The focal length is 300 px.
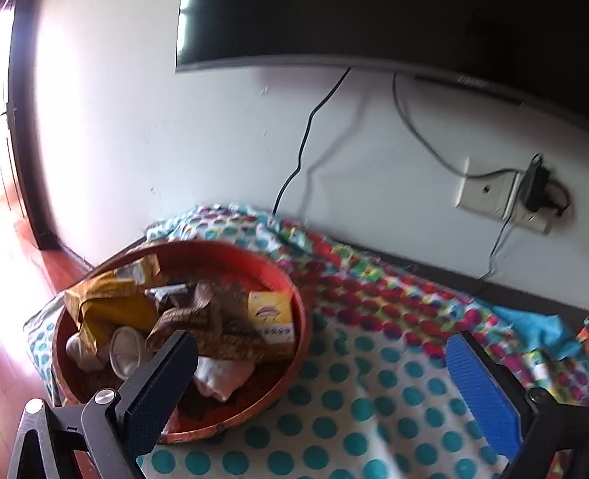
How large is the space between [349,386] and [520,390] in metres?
0.245

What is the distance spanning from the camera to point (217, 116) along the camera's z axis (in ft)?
1.857

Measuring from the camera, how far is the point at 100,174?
880mm

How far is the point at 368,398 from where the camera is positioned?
255 mm

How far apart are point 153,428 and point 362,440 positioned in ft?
0.747

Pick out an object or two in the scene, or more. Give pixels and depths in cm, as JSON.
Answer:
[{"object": "tray", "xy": [275, 397], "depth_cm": 23.3}, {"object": "cloth", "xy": [347, 450], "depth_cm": 21.7}]

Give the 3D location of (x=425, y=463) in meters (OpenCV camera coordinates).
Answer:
(0.116, 0.209, 0.196)

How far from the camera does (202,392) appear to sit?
0.252 m

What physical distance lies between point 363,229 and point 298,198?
136 mm

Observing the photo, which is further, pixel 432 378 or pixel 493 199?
pixel 493 199

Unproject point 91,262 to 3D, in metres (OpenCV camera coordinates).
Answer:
(-1.049, 0.108, 1.260)

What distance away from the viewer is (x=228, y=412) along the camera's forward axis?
24.9cm

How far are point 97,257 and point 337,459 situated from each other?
54.89 inches

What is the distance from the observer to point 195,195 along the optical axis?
27.12 inches

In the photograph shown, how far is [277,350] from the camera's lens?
0.964 ft

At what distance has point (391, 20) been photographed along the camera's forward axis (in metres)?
0.273

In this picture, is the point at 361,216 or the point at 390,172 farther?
the point at 361,216

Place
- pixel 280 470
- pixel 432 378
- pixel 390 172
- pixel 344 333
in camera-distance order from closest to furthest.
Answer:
pixel 280 470 → pixel 432 378 → pixel 344 333 → pixel 390 172
